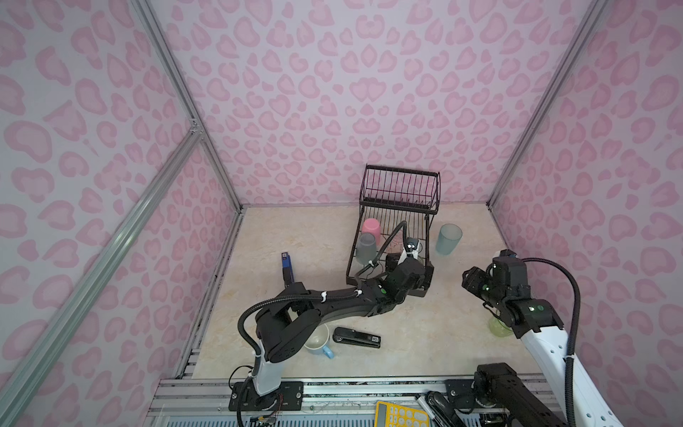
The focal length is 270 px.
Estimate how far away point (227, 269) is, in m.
1.032
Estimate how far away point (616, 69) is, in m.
0.688
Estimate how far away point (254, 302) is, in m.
0.935
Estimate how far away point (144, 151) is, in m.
0.728
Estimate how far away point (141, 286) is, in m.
0.723
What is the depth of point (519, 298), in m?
0.566
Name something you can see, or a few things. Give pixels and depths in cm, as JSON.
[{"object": "opaque pink plastic cup", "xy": [372, 225], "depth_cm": 98.9}, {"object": "black tool front rail", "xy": [443, 411], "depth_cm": 67.9}, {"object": "yellow calculator", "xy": [384, 411], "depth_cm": 70.9}, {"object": "black stapler", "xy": [341, 334], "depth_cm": 80.6}]
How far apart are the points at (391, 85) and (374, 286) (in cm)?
66.2
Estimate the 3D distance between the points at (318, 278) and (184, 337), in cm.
48.1
